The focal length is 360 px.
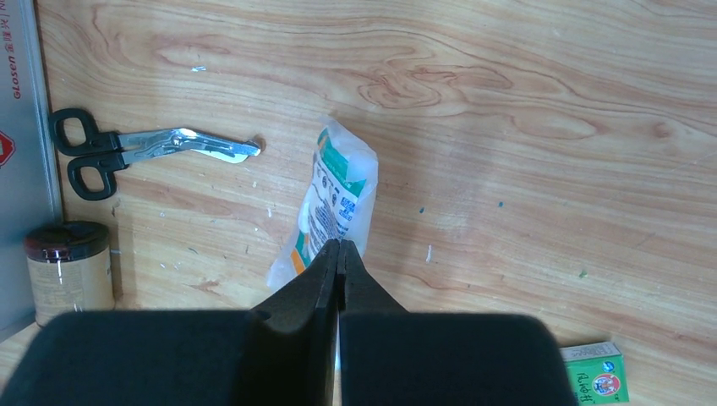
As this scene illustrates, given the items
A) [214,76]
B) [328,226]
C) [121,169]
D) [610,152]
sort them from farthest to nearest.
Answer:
[121,169] > [214,76] > [610,152] > [328,226]

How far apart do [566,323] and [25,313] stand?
358mm

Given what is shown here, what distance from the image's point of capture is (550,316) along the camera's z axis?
228mm

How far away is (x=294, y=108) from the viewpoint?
0.215 meters

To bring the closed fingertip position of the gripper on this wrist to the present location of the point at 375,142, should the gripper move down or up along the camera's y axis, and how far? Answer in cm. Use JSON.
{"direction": "up", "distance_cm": 5.4}

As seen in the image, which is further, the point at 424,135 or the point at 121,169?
the point at 121,169

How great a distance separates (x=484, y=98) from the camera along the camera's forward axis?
198 mm

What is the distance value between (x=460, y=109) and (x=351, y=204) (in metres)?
0.096

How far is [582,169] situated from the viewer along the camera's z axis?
0.200 meters

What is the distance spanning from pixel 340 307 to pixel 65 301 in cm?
24.2

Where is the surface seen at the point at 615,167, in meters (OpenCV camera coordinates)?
(0.143, -0.019, 0.197)

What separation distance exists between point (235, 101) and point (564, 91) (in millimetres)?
185

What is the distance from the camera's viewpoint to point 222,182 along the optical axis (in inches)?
9.31

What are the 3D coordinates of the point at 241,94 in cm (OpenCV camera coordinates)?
(-6.8, -6.4, 21.8)

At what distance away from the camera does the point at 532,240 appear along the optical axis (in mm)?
216

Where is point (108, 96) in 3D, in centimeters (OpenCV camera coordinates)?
(-15.9, -6.7, 23.2)

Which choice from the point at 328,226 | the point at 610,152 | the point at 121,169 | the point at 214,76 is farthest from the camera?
the point at 121,169

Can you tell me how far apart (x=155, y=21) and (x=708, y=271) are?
13.82 inches

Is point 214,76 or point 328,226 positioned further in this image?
point 214,76

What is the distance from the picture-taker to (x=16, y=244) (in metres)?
0.233

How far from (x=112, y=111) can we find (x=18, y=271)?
122 mm

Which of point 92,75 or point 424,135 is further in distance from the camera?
point 92,75

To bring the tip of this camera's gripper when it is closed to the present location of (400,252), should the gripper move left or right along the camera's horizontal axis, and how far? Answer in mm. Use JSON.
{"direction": "right", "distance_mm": 35}

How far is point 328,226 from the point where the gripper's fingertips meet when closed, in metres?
0.018

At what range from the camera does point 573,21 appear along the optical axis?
0.592ft

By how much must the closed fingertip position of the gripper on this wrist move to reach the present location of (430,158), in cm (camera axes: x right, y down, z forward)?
(5.0, -4.4, 6.2)

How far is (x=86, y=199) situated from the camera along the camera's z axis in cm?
25.1
